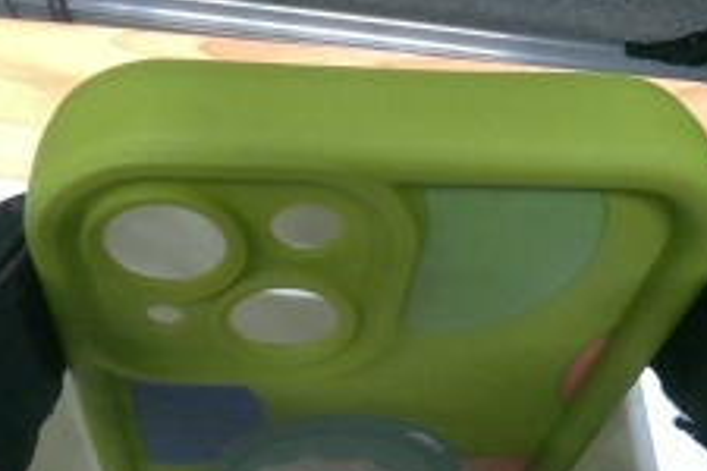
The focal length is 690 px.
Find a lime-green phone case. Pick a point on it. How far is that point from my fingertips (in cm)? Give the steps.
Where the fingertips would meet: at (338, 226), depth ~ 11.2 cm
Lime-green phone case: at (375, 262), depth ~ 7.3 cm
Forward = object depth - fingertip depth = 7.3 - 11.2 = -3.9 cm
Right of the fingertips ~ 0.1 cm
Down from the fingertips ~ 0.2 cm
Total distance = sqrt(forward**2 + right**2 + down**2) = sqrt((-3.9)**2 + 0.1**2 + 0.2**2) = 3.9 cm
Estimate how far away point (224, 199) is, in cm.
6.9
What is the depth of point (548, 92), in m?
0.071
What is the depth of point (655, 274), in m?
0.074
